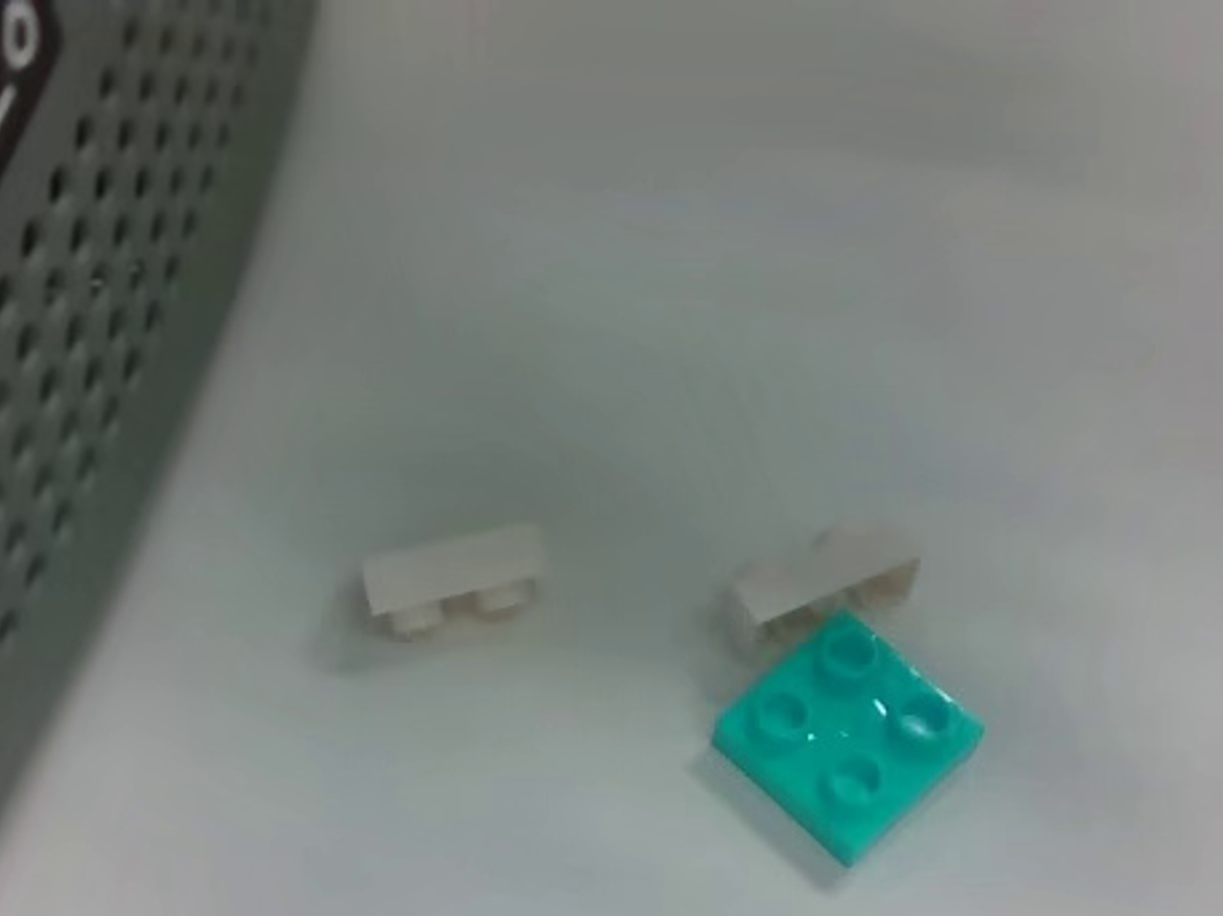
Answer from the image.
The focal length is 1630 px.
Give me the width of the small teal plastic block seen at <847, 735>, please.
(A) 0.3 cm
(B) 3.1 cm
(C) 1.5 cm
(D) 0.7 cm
B
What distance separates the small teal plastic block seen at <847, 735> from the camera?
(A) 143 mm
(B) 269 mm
B
